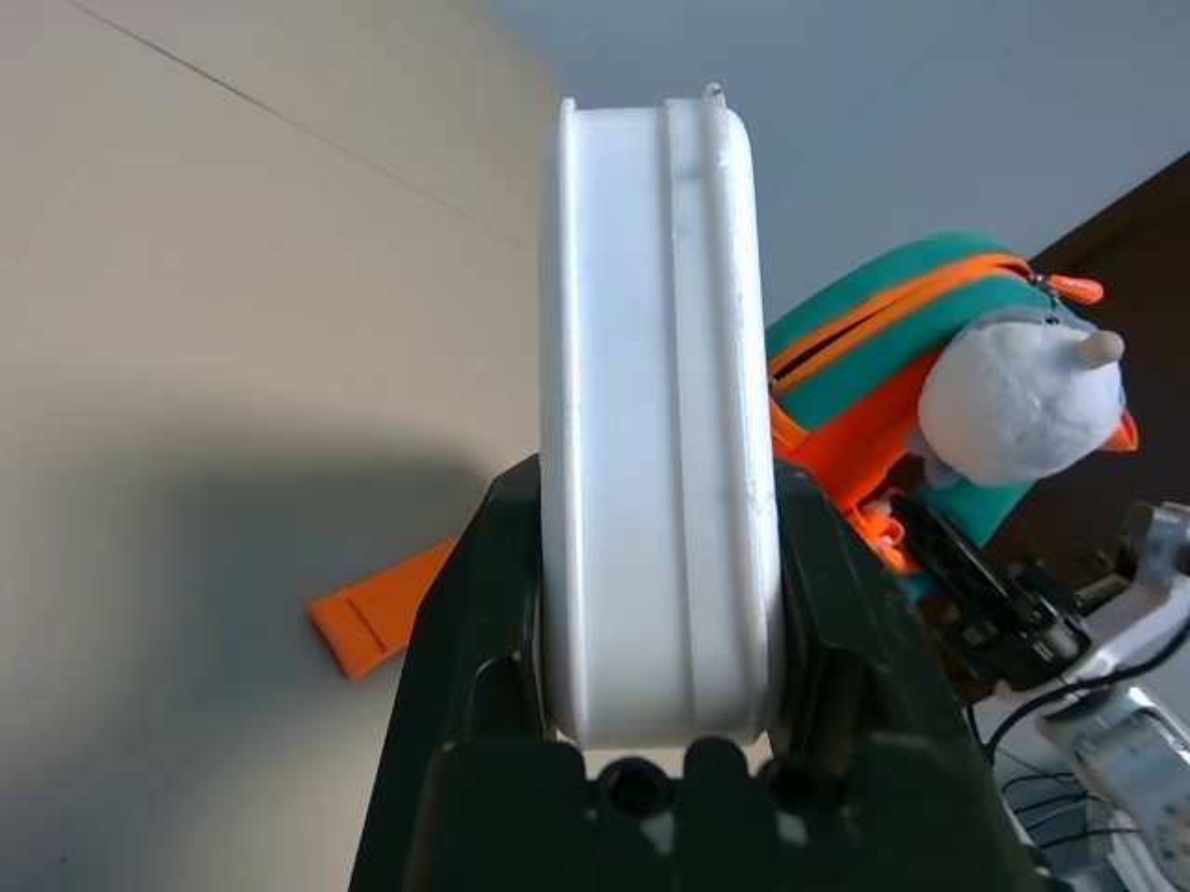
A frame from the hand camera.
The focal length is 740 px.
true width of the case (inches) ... 1
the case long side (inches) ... 3
